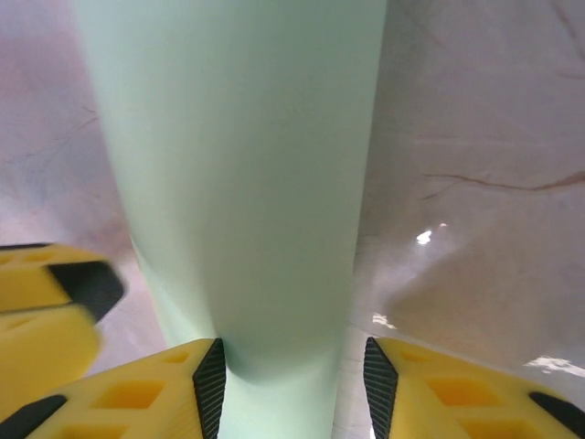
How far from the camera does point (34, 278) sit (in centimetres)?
12.2

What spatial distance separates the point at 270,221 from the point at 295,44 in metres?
0.042

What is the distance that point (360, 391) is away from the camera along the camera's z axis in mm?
117

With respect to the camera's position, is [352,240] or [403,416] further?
[352,240]

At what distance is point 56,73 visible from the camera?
0.116 meters

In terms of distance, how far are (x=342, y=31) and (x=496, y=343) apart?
0.074 meters

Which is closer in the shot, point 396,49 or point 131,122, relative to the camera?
point 396,49

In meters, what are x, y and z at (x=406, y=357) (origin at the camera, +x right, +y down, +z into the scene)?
(0.026, 0.030, 0.077)

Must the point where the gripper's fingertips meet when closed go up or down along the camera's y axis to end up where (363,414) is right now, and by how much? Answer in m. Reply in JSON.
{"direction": "down", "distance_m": 0.032}

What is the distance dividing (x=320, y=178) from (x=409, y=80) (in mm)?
28

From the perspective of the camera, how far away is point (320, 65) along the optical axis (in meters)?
0.068

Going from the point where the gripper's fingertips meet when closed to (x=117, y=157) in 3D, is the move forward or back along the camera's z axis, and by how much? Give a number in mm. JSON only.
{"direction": "forward", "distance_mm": 23}

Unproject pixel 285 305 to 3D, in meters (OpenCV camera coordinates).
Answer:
(-0.001, 0.025, 0.105)

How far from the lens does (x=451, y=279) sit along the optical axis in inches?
3.09

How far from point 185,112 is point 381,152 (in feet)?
0.160

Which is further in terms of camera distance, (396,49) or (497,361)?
(497,361)

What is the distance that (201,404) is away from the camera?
0.241 ft

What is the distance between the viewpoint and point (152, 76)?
0.295ft

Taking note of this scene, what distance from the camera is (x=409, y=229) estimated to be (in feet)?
0.254

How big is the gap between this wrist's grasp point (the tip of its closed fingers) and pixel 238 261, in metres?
0.030

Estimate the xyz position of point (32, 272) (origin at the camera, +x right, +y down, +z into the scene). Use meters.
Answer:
(-0.088, 0.018, 0.122)

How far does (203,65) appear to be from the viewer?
0.080m

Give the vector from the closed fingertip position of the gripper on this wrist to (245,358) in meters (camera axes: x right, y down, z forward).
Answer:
(-0.015, 0.009, 0.020)

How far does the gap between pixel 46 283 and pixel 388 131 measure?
0.123m

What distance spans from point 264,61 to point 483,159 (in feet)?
0.149
